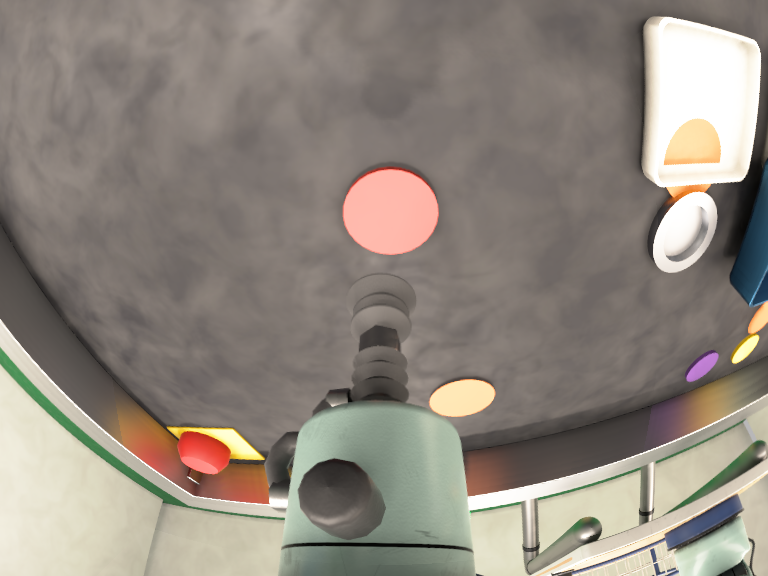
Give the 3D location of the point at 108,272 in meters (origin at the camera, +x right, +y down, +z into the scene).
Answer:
(-0.217, -0.012, 0.219)

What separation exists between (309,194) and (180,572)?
204.04 inches

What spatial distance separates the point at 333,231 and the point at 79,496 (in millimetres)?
4578

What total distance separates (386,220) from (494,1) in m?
0.130

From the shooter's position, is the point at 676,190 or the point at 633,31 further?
the point at 676,190

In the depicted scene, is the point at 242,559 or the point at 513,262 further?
the point at 242,559

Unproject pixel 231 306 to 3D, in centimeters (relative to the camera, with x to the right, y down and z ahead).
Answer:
(-11.0, 1.3, 23.8)

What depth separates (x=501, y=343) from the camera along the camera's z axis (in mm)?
261

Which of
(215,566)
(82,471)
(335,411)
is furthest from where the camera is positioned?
(215,566)

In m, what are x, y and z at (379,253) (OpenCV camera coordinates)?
(-0.003, -0.021, 0.211)

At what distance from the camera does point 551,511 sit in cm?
290.0

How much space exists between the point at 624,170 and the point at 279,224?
0.693 feet

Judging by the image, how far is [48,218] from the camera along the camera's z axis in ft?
0.608

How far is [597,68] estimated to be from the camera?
136 millimetres

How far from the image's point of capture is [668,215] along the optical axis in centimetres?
17.8

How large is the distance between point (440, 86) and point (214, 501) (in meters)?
0.521

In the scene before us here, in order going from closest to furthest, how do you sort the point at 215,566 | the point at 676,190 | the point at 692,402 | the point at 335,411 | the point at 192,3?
the point at 335,411, the point at 192,3, the point at 676,190, the point at 692,402, the point at 215,566

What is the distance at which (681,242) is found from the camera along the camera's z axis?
7.83 inches

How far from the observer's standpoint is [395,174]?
0.175 m

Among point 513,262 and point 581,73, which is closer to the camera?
point 581,73

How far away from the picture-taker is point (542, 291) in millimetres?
229

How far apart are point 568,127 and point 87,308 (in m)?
0.396

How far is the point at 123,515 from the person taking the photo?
2836mm
